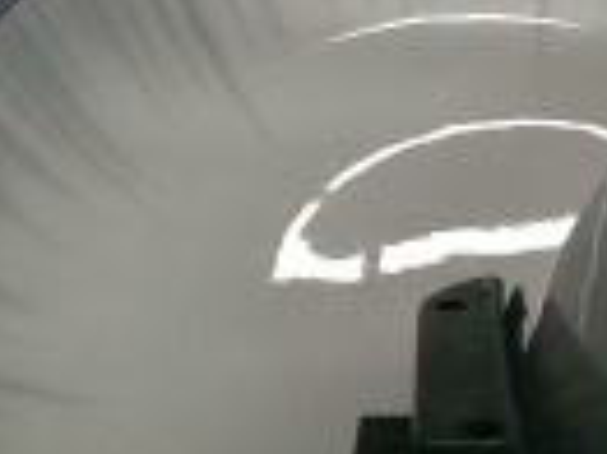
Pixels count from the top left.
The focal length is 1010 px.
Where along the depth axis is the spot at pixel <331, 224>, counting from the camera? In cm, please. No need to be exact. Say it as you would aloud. fifteen centimetres
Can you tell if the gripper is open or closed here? I can't tell for sure, because only part of the gripper is clearly in view.
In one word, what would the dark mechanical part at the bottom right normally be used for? Holding
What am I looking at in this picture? It's a blurry close view of a smooth grey surface with a bright white curved shape and streaks on it, and dark mechanical parts at the lower right.
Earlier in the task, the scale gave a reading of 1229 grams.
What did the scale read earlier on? The scale read 1229 grams.
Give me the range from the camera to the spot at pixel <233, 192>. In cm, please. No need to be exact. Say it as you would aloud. fifteen centimetres
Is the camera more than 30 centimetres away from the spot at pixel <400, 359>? no
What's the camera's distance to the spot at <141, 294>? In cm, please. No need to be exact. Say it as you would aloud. fourteen centimetres
